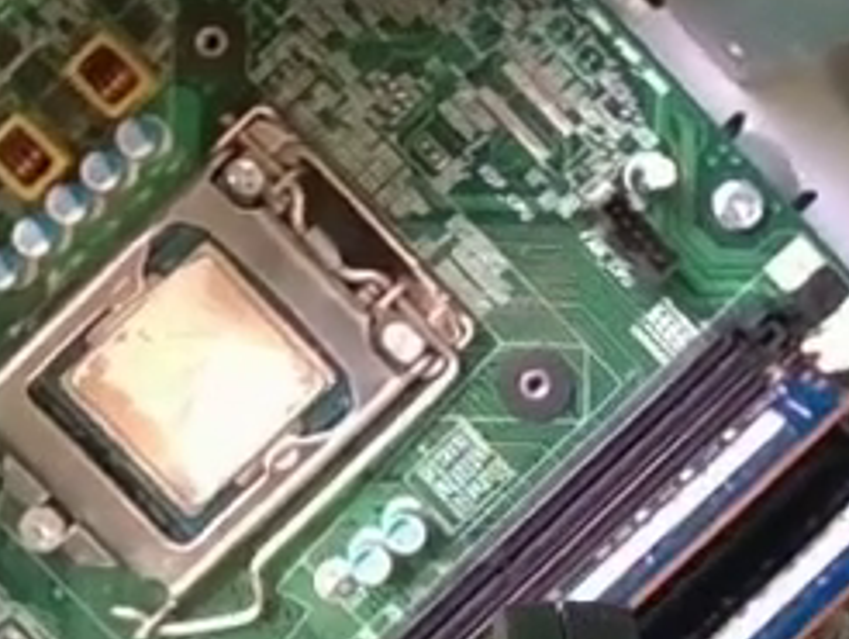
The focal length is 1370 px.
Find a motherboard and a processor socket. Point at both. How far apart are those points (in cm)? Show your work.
Motherboard: pixel (112, 260), depth ≈ 21.3 cm
Processor socket: pixel (194, 405), depth ≈ 21.4 cm
Offset across the image ≈ 2.6 cm
Depth offset = 21.4 − 21.3 = 0.1 cm
Straight-line distance = √(offset across the image² + depth offset²) = √(2.6² + 0.1²) = 2.6 cm
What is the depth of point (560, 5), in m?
0.217
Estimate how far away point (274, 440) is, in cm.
21.5
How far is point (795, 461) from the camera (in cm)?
20.4
